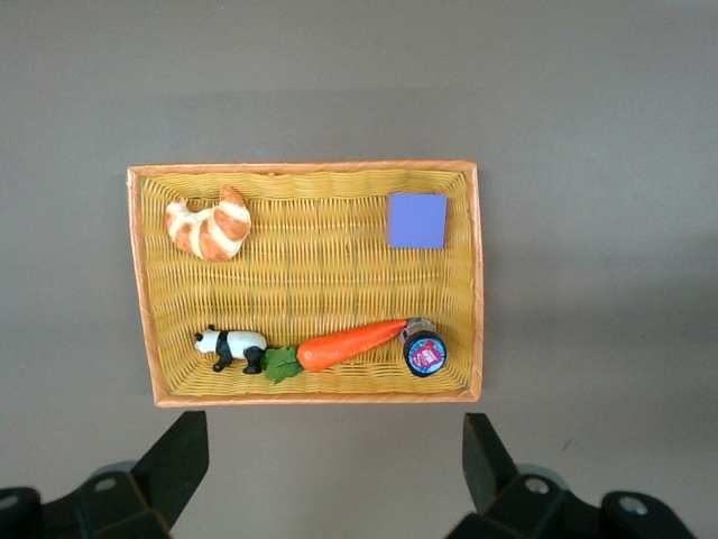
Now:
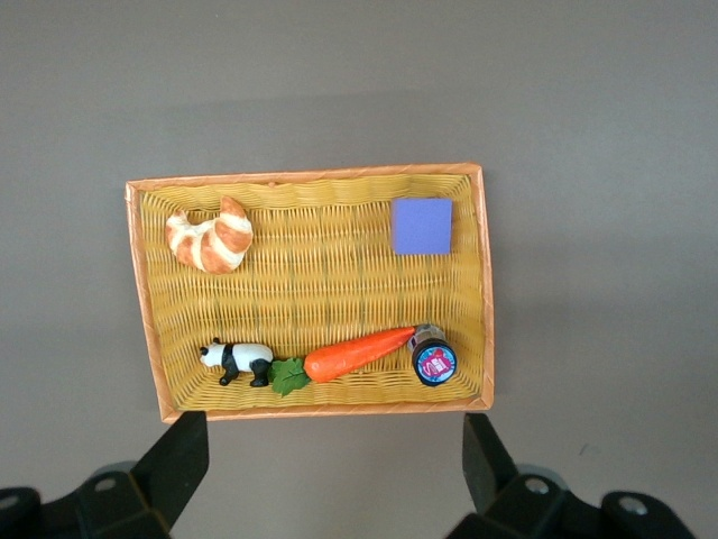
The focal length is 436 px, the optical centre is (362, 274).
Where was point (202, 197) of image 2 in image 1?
[202, 185]
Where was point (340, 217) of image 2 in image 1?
[337, 209]
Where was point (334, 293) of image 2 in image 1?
[329, 284]
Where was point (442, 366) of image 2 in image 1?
[432, 357]
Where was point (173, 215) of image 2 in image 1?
[172, 201]
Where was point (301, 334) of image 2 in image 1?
[295, 323]
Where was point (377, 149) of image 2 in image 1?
[375, 145]
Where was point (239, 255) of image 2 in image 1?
[237, 243]
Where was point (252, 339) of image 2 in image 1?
[247, 327]
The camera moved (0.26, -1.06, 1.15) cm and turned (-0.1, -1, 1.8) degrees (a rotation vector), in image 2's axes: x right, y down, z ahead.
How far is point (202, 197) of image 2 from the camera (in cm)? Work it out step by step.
Same point in image 1: (202, 185)
Lens distortion: small
With the camera's turn undone = (202, 185) rotated by (0.1, 1, -1.8) degrees = (208, 190)
Parallax in y = 190 - 197 = -7 px, too small to triangulate
Depth ≈ 50.3 cm
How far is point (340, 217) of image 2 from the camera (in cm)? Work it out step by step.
Same point in image 1: (337, 209)
Lens distortion: small
With the camera's turn undone = (337, 209) rotated by (0.1, 1, -1.8) degrees = (343, 209)
Parallax in y = 209 - 217 = -8 px, too small to triangulate
Depth ≈ 53.7 cm
